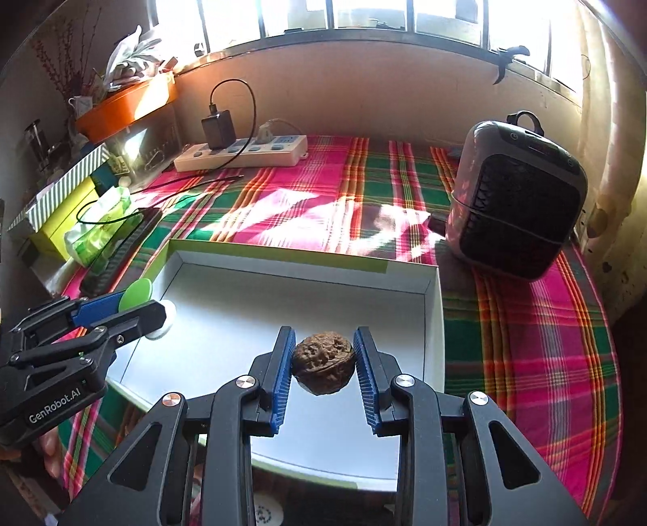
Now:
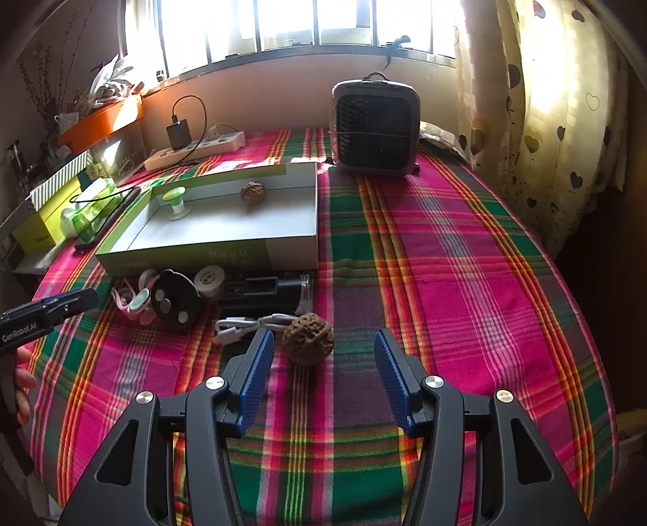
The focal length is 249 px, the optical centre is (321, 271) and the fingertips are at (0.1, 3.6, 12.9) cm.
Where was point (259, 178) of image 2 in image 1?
[343, 269]
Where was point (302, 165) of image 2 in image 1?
[411, 266]
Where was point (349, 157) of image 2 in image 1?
[473, 245]
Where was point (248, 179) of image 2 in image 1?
[325, 266]
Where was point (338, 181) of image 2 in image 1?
[450, 276]
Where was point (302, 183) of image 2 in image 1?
[407, 287]
